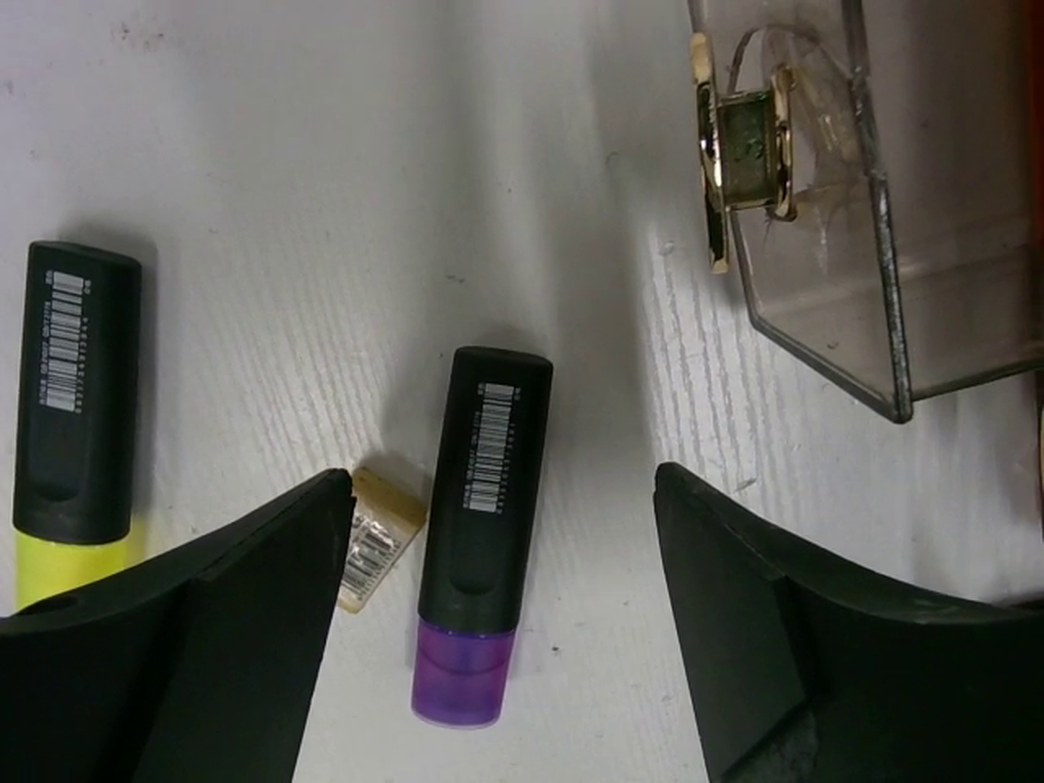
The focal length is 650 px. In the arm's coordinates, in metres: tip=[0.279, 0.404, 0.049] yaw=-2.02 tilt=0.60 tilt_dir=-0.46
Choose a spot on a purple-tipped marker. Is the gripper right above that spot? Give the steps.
Purple-tipped marker: at (491, 449)
Spot straight below the gripper: (503, 468)
Gap right in the picture ≈ -0.003 m
Gap up in the picture ≈ 0.005 m
Picture right, in the arm's axes = (cos(yaw), sin(yaw)) = (cos(-2.02), sin(-2.02)) = (-0.434, -0.901)
Picture up, in the arm's axes = (-sin(yaw), cos(yaw)) = (0.901, -0.434)
Move = gap right · picture right + gap up · picture up = -0.003 · (-0.434, -0.901) + 0.005 · (0.901, -0.434) = (0.006, 0.001) m
New position = tip + move = (0.279, 0.404) + (0.006, 0.001) = (0.285, 0.405) m
Length of the move = √(0.006² + 0.001²) = 0.006 m
Lined up (within 0.02 m)? 0.006 < 0.02, so yes
